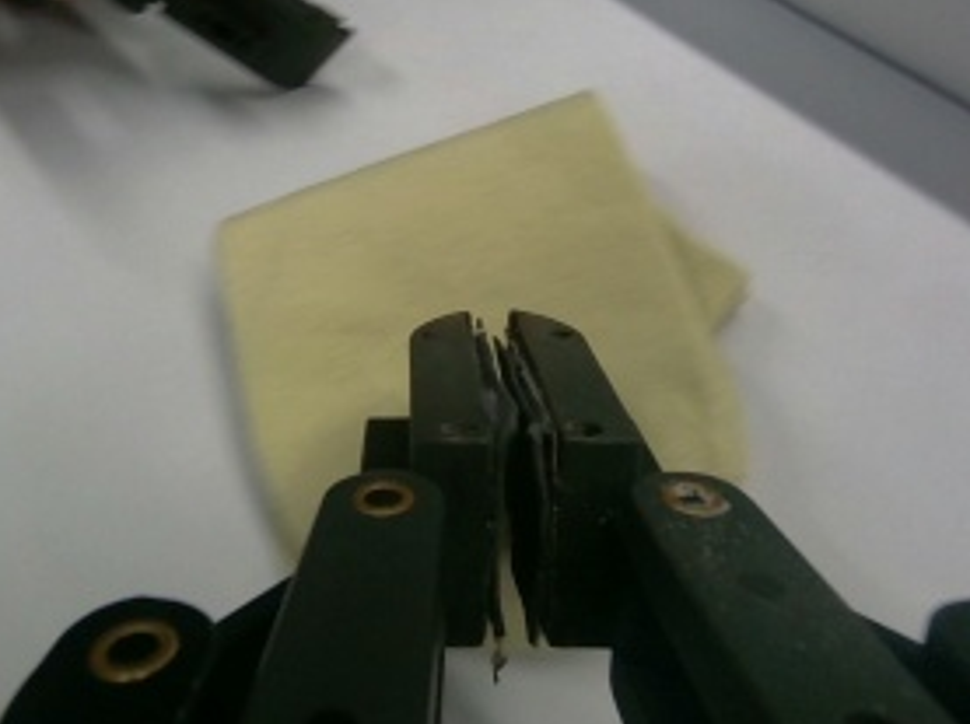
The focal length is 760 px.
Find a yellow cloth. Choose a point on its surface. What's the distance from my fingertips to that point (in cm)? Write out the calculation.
Where the fingertips would meet: at (486, 376), depth ≈ 11.2 cm
Yellow cloth: at (502, 222), depth ≈ 14.5 cm
Ahead = object depth - fingertip depth = 14.5 - 11.2 = 3.3 cm
Right of the fingertips ≈ 0.6 cm
Down from the fingertips ≈ -2.7 cm
Total distance = √(ahead² + right² + down²) = √(3.3² + 0.6² + (-2.7)²) = 4.3 cm
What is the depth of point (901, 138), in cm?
17.6
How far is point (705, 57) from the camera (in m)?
0.194
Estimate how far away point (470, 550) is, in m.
0.071
